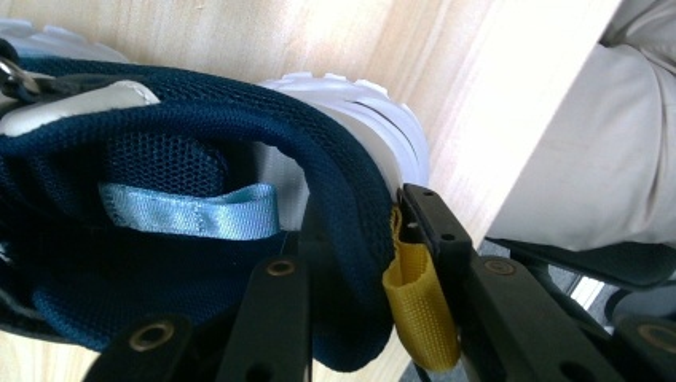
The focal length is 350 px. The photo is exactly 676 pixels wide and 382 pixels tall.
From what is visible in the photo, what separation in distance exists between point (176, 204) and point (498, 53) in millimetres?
172

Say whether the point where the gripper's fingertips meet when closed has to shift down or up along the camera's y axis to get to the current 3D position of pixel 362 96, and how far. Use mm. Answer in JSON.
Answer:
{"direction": "up", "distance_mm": 51}

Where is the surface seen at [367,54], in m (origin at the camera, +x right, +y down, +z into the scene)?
(0.015, -0.069, 0.175)

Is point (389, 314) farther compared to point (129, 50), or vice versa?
point (129, 50)

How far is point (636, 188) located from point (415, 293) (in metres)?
0.31

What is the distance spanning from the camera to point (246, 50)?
0.553 feet

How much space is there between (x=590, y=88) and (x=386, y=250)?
0.30m

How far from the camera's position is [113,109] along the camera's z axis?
0.08 m

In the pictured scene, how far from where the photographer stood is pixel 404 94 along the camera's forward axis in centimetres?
18.3

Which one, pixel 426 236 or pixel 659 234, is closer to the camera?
pixel 426 236

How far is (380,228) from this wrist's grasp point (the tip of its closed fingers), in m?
0.03

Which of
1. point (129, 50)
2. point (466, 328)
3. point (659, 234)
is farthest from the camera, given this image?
point (659, 234)

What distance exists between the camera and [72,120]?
7.9cm

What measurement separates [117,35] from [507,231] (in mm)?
339

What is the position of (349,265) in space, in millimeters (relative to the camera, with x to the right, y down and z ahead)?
(3, 17, 81)

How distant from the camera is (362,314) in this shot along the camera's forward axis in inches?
3.20

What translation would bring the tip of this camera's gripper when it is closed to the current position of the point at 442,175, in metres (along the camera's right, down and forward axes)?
(0.050, -0.016, 0.086)

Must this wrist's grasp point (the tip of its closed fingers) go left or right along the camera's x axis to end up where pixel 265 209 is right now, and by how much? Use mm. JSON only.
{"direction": "left", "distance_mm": 32}

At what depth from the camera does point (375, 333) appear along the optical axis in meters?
0.08

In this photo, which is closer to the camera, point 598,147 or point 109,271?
point 109,271

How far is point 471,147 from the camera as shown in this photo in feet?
0.64

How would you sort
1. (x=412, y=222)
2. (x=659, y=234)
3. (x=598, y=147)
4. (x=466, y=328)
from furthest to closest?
(x=659, y=234), (x=598, y=147), (x=412, y=222), (x=466, y=328)

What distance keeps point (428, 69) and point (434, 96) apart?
0.047ft

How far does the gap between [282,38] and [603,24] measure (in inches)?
6.58

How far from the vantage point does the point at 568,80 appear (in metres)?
0.19

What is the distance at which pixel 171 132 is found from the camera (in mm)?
86

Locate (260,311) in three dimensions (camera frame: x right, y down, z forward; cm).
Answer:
(-1.4, 2.1, 6.1)
